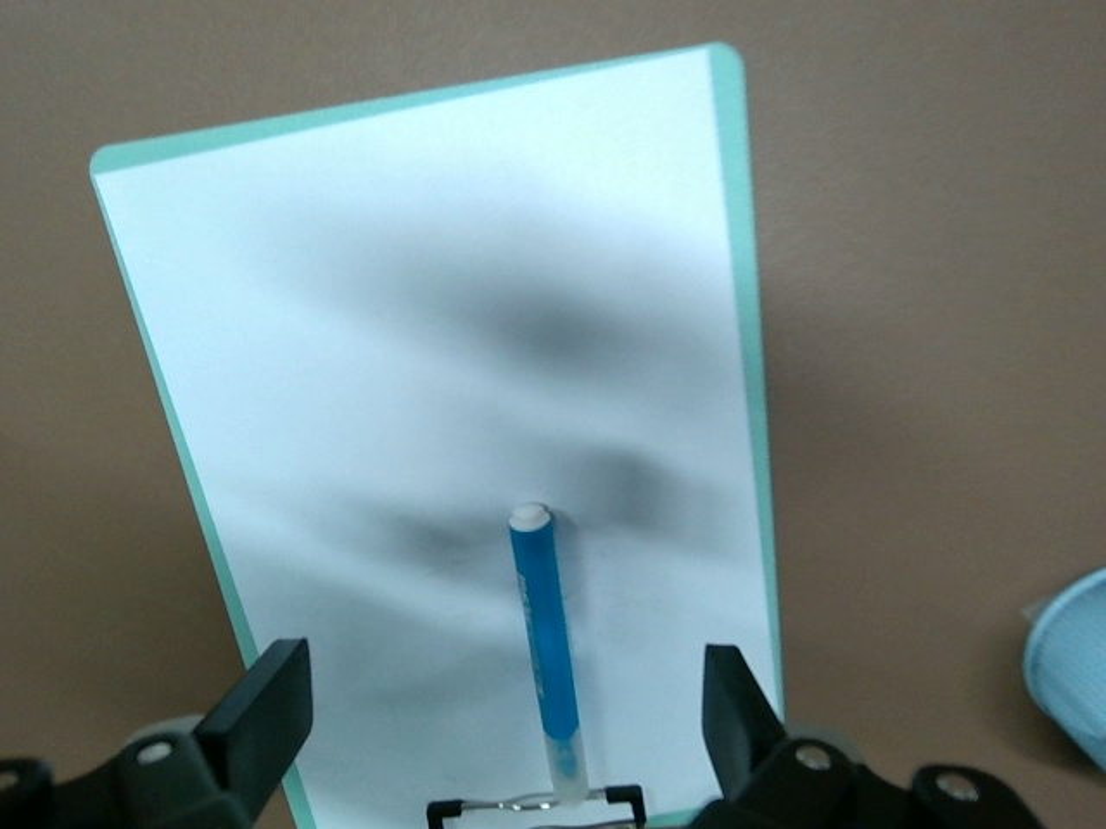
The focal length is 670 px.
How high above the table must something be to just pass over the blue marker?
0.015 meters
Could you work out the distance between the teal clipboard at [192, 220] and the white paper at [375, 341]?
0.076 meters
